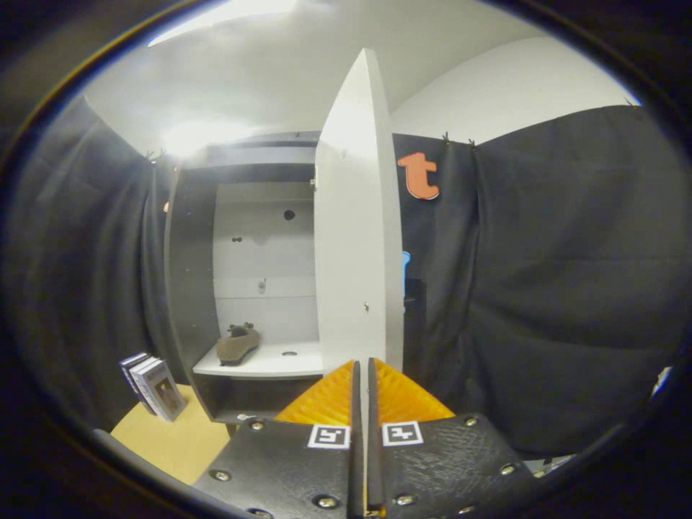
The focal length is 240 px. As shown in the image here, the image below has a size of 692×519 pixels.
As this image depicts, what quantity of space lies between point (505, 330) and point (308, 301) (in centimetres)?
83.8

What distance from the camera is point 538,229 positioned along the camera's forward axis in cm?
69.9

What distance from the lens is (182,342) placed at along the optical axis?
0.437 metres

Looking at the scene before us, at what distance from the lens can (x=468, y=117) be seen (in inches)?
43.08

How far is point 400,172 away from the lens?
3.360 ft

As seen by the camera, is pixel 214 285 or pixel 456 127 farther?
pixel 456 127

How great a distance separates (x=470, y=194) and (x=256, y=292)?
1.057 meters

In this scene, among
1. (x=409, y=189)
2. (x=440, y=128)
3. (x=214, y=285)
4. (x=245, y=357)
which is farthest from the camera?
(x=440, y=128)

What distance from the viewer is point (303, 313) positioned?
781 mm

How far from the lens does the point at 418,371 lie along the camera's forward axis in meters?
1.019

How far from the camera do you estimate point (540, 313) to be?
2.162ft

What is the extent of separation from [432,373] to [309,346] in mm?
761

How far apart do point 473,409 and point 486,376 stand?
0.273 m

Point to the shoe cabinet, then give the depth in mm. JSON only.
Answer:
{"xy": [192, 288], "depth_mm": 557}

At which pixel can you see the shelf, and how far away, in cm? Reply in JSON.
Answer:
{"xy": [271, 364], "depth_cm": 52.1}

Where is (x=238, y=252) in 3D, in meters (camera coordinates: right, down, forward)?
(-0.368, -0.030, 0.756)

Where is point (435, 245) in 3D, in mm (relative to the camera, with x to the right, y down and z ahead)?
(406, -76, 1019)

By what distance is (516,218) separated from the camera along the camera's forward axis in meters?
0.808

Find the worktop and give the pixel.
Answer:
(174, 440)

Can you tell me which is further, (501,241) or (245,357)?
(501,241)
